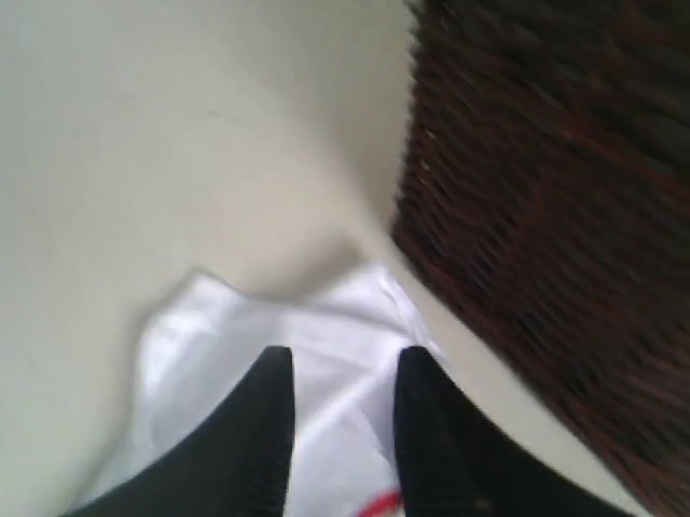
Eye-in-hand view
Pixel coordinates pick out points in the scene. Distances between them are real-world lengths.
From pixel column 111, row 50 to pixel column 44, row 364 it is 14 inches.
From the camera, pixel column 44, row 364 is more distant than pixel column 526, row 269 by 3 inches.
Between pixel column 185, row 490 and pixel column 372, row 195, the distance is 15 inches.
